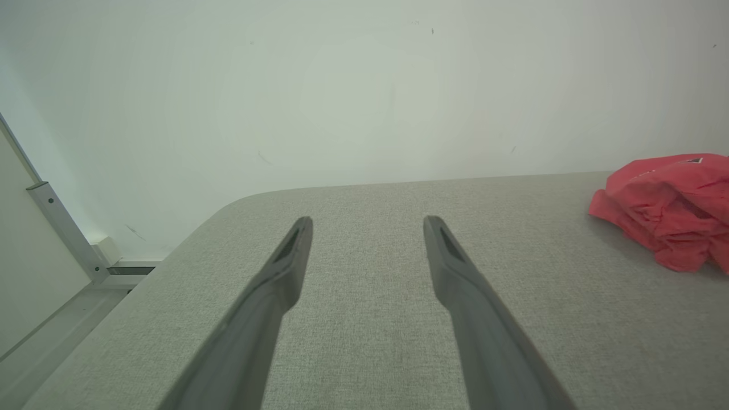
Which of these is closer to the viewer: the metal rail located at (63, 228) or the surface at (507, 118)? Looks like the surface at (507, 118).
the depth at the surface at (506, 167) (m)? 0.639 m or so.
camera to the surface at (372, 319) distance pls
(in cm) The depth is 24.2 cm.
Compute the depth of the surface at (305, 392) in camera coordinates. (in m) I'd say 0.201 m.
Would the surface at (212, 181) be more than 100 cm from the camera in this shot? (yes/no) no
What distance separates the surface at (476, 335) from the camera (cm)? Roughly 6.8 cm.
